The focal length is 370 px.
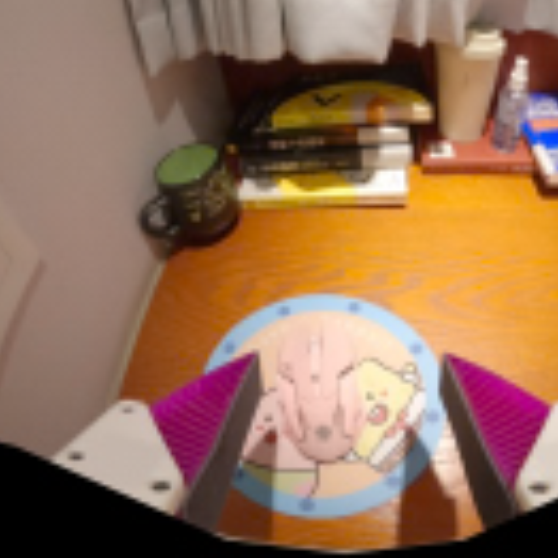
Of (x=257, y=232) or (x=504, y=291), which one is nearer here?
(x=504, y=291)

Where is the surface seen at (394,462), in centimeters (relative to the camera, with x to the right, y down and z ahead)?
(8.4, 15.2, 26.6)

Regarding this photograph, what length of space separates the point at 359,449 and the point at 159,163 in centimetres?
36.7

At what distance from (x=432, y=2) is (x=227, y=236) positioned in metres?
0.354

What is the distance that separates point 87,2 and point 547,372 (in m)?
0.555

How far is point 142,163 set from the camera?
1.308 feet

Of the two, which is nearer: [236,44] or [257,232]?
[236,44]

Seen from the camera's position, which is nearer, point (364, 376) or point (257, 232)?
point (364, 376)

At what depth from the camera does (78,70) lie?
268 millimetres

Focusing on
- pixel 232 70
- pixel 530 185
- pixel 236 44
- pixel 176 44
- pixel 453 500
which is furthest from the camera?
pixel 232 70

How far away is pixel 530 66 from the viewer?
41.0 centimetres

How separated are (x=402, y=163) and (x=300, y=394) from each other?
0.970 feet

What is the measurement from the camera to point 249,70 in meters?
0.536

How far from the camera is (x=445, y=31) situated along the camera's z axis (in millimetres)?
289

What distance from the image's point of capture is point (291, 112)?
1.463 ft

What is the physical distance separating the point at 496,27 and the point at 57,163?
507mm

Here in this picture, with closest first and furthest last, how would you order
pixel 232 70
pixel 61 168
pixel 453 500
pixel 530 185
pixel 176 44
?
pixel 453 500, pixel 61 168, pixel 176 44, pixel 530 185, pixel 232 70

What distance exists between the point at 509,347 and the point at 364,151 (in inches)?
10.92

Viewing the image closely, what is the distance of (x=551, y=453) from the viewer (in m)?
0.070

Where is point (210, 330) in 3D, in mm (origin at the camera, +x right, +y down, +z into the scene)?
(-72, 54, 385)

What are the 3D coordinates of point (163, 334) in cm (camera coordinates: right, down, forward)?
(-12.7, 6.3, 39.3)

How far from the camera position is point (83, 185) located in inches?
12.19

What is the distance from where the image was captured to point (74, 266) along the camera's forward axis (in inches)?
12.22
